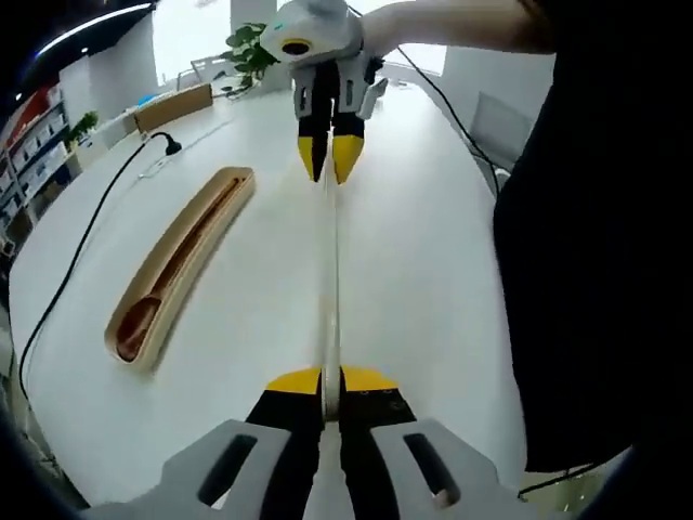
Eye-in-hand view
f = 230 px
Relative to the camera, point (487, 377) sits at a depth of 136 mm.
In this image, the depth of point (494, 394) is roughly 126 mm.
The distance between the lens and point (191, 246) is 182 mm.
